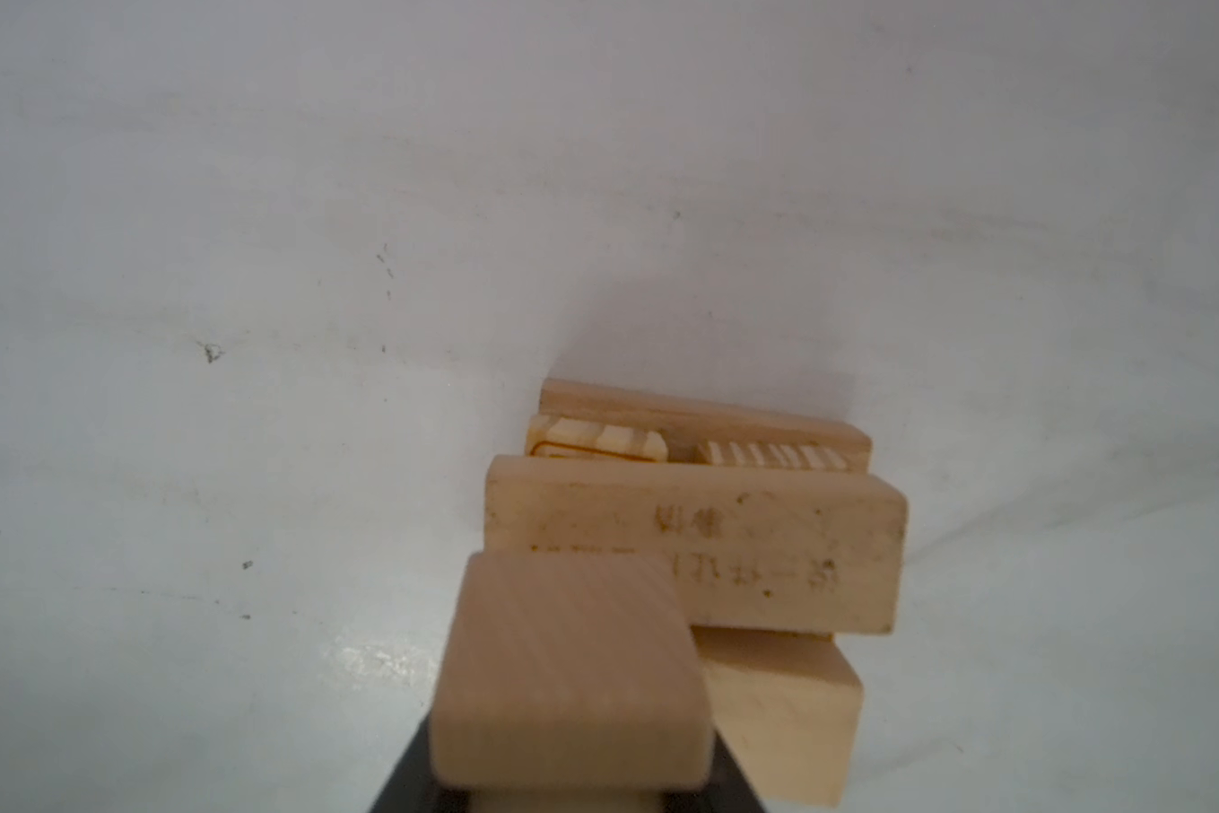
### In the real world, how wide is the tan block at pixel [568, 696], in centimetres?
3 centimetres

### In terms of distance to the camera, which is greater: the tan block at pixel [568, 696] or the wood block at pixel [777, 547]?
The wood block.

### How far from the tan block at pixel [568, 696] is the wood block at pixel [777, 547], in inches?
Just about 2 inches.

